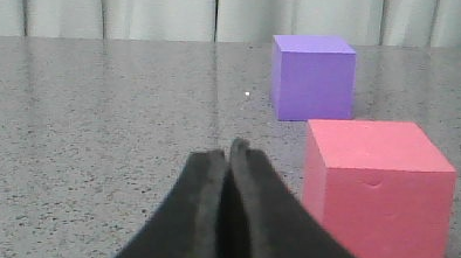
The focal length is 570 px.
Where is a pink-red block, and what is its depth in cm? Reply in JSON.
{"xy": [379, 186], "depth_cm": 26.8}
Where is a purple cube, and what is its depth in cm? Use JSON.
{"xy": [311, 64], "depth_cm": 46.7}
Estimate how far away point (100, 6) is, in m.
0.726
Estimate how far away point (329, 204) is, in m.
0.272
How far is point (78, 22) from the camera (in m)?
0.726
